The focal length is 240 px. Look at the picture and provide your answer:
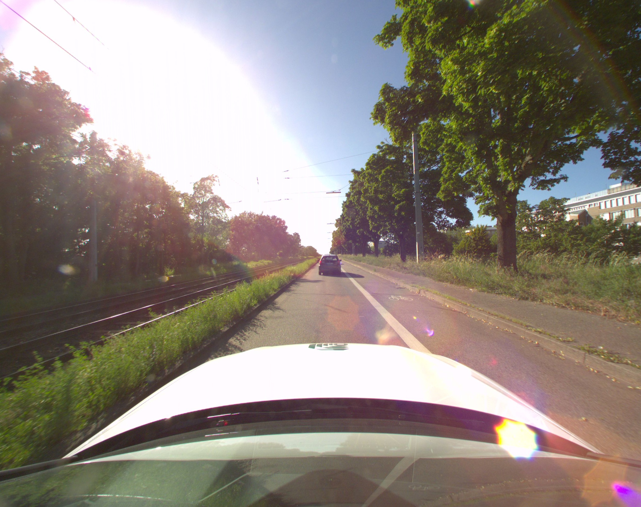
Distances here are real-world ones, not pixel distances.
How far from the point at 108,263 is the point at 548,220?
208 feet

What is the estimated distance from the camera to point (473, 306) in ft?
20.2

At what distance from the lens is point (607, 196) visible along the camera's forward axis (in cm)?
7550

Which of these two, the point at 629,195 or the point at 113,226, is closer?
the point at 113,226

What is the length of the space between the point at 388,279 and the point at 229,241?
186 ft

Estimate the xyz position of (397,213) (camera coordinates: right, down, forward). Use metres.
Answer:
(5.67, -3.01, 18.91)

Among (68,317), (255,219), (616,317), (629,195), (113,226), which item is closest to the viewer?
(616,317)

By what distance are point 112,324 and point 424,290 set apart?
31.8 ft

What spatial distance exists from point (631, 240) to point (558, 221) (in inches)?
831

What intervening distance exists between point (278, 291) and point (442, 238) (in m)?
60.7

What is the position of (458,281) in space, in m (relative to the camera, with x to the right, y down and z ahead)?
(5.38, 1.19, 9.69)

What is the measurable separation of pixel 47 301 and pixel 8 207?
29.6 ft

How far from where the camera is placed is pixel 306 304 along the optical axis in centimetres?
723

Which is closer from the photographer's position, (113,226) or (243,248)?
(113,226)

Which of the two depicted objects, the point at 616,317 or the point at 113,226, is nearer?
the point at 616,317

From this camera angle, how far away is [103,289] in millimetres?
10677

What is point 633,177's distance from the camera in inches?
323

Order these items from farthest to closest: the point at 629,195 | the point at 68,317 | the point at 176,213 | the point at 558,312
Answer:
1. the point at 629,195
2. the point at 176,213
3. the point at 68,317
4. the point at 558,312

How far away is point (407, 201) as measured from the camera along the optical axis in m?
18.5

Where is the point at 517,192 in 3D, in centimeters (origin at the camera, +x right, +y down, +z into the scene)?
(685, -210, 855)

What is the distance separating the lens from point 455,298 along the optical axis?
23.4 feet

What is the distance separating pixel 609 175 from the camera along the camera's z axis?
8.21 m

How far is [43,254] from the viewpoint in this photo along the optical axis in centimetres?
2065
